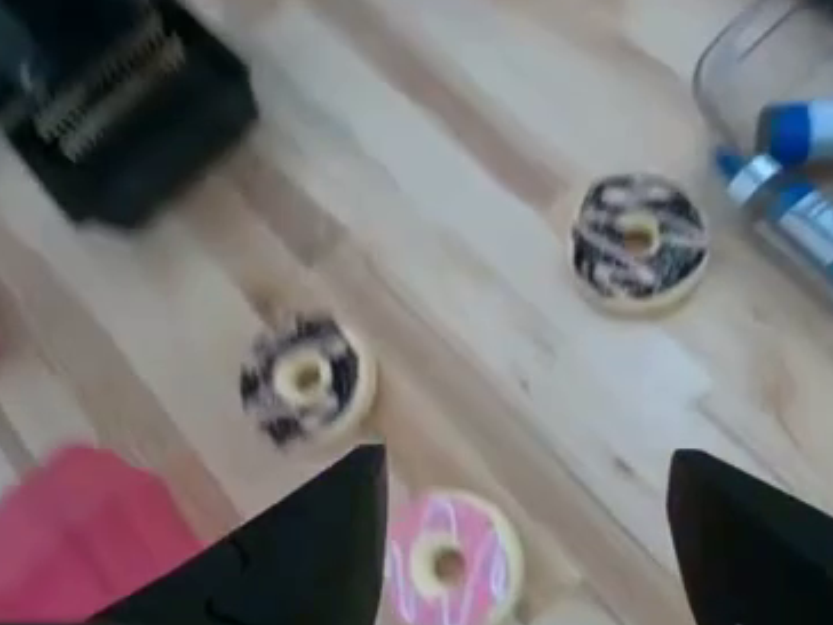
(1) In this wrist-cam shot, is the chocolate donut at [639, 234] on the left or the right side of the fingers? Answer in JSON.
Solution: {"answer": "right"}
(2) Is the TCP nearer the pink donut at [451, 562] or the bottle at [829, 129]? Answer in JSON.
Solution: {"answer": "pink donut"}
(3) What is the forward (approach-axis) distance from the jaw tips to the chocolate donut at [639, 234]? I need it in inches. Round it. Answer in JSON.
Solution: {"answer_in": 13}
